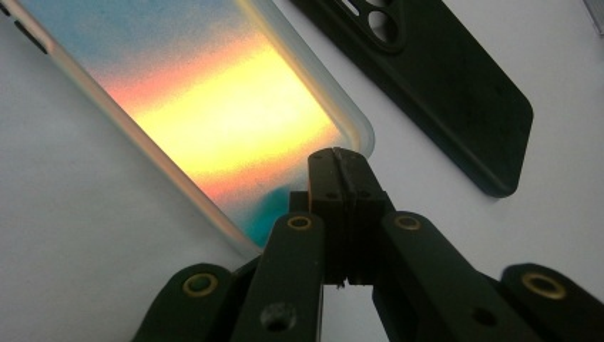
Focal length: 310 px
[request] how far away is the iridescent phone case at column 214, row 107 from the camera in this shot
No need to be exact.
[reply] It's roughly 0.11 m from the lens.
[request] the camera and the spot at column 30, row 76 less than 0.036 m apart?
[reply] Nope
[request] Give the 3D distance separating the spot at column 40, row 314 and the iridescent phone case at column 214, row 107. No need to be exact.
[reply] Just about 0.08 m.
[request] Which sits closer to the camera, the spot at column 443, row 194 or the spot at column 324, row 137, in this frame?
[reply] That would be the spot at column 324, row 137.
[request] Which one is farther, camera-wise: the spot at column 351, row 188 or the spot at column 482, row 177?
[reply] The spot at column 482, row 177.
